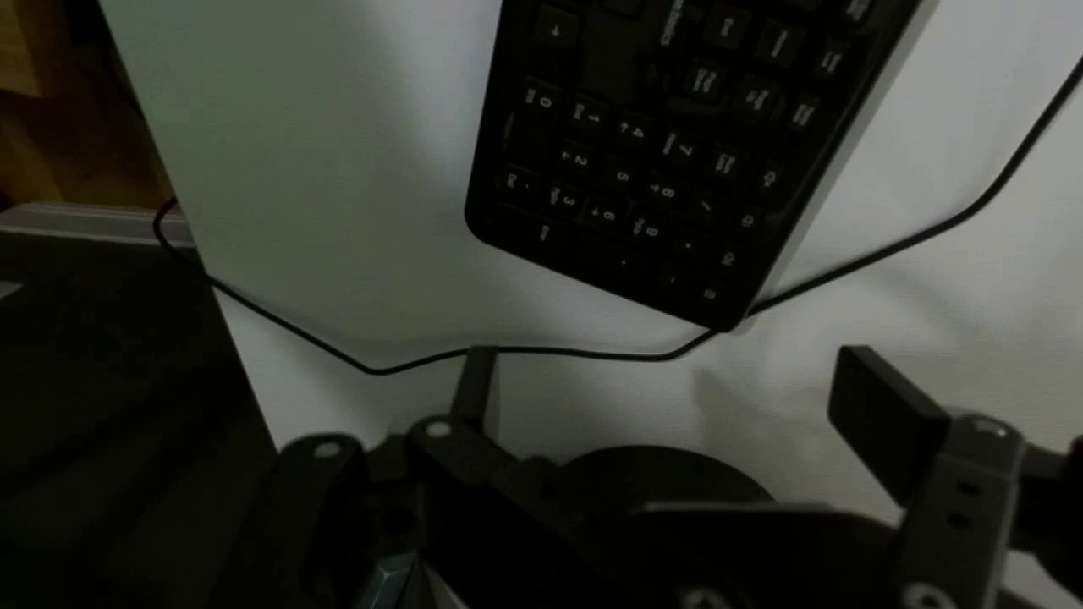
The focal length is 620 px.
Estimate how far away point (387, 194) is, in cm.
30.2
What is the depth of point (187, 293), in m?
1.024
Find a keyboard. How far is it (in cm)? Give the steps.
Position in the image: (674, 104)
Opposite edges: (484, 104), (827, 167)
Size in pixels = √((827 - 484)² + (167 - 104)²) = 349 px
Real size ≈ 13.6 cm
Distance from the camera = focal length × real size / size in pixels = 620 × 13.6 / 349 = 24.2 cm
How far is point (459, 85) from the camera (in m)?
0.264
